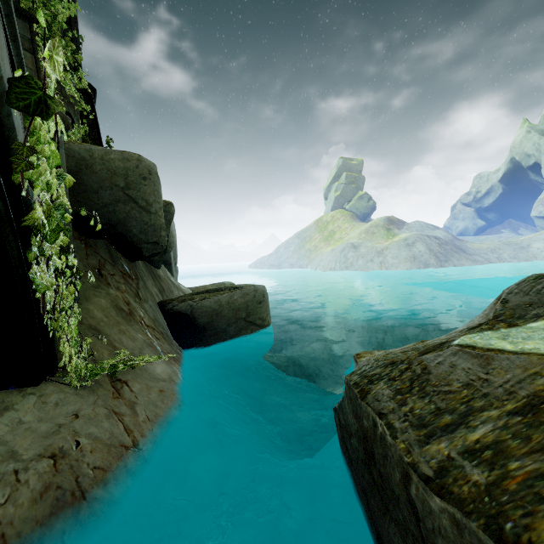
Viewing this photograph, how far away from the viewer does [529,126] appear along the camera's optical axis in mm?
49531

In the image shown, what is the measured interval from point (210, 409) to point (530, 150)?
69364mm

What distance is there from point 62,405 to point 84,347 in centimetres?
91

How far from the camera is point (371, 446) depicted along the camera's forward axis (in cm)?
207

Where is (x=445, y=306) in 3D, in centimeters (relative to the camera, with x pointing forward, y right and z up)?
(2673, 1708, -338)

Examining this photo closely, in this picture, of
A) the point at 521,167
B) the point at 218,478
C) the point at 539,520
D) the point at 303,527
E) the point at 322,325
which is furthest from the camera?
the point at 521,167

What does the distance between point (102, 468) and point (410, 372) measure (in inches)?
140

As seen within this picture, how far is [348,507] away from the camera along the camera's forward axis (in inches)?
122

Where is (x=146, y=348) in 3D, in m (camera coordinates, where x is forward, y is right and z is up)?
(5.72, -2.64, -1.62)

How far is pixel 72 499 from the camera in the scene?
278cm

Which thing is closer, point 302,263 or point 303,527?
point 303,527

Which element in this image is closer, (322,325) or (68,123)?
(68,123)

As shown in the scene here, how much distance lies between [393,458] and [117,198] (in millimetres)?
7285

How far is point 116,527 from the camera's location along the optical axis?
281 centimetres

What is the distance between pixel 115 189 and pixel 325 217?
60073mm

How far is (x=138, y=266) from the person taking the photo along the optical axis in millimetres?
7984

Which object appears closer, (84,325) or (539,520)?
(539,520)

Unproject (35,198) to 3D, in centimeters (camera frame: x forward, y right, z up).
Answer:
(231, -201, 62)

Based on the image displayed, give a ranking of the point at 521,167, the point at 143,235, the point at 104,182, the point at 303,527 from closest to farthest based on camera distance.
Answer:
1. the point at 303,527
2. the point at 104,182
3. the point at 143,235
4. the point at 521,167

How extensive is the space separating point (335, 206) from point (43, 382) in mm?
64427

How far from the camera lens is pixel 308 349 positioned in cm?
2653

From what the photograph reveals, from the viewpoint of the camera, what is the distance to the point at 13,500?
2588 mm

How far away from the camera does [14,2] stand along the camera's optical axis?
6.49 meters
